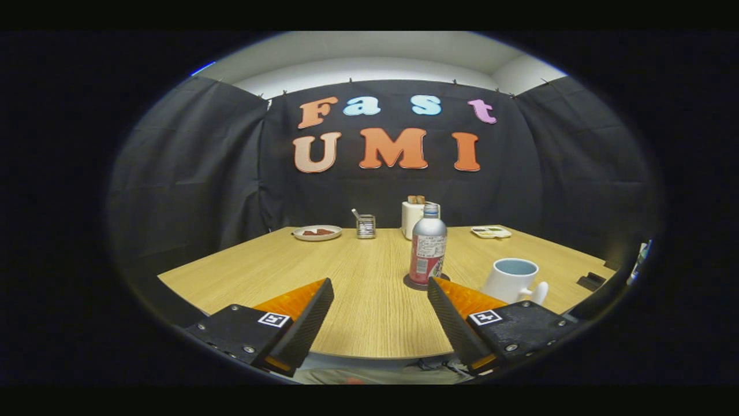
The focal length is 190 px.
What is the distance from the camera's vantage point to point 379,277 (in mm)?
393

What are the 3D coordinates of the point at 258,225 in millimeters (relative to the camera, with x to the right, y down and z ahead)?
(-675, 62, 969)

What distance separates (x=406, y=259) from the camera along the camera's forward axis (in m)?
0.492

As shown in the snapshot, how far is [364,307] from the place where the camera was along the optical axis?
27.3 centimetres

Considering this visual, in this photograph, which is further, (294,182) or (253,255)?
(294,182)

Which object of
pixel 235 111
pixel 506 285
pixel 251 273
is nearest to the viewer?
pixel 506 285

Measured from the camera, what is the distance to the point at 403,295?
306 mm

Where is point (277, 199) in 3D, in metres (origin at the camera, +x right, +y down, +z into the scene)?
(-0.542, -0.109, 0.974)

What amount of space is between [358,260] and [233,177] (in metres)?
0.889

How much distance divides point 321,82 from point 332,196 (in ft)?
2.822

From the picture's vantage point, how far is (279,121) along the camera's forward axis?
913 millimetres

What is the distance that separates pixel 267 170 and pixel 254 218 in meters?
0.327

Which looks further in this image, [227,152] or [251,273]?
[227,152]

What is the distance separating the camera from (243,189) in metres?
0.891

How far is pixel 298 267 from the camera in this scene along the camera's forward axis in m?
0.422

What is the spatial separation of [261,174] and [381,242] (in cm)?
84.6

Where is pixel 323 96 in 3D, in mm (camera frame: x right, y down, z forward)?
(-291, -799, 863)

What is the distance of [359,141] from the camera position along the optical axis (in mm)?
887

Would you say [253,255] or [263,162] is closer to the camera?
[253,255]

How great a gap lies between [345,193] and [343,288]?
673mm

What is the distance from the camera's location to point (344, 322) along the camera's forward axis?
23.1 cm

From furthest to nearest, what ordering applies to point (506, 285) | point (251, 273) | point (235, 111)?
point (235, 111)
point (251, 273)
point (506, 285)

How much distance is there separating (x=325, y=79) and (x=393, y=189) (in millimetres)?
936
